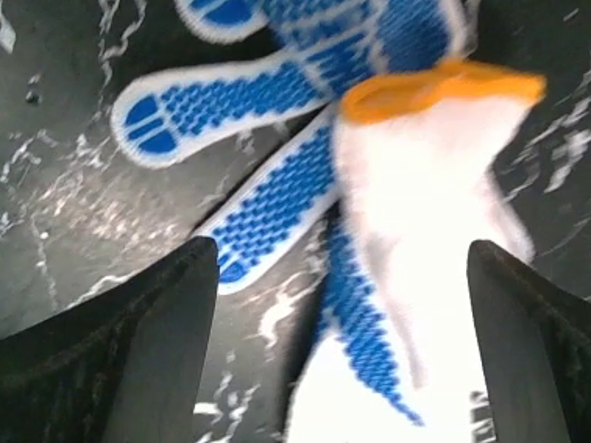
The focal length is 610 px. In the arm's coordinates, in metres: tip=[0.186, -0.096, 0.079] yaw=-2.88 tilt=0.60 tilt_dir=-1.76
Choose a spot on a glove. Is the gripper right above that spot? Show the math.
Glove: at (390, 379)
Where the gripper would land: (286, 165)
Error right in the picture ≈ 0.027 m
Error up in the picture ≈ -0.068 m
Picture right, in the arm's axes = (cos(yaw), sin(yaw)) = (cos(-2.88), sin(-2.88)) = (-0.966, -0.259)
Picture up, in the arm's axes = (-sin(yaw), cos(yaw)) = (0.259, -0.966)
Move = error right × picture right + error up × picture up = 0.027 × (-0.966, -0.259) + (-0.068) × (0.259, -0.966) = (-0.044, 0.059) m
New position = tip + move = (0.186, -0.096) + (-0.044, 0.059) = (0.142, -0.037) m
Length of the move = √((-0.044)² + 0.059²) = 0.074 m
Lined up (within 0.02 m)? 0.074 ≥ 0.02, so no
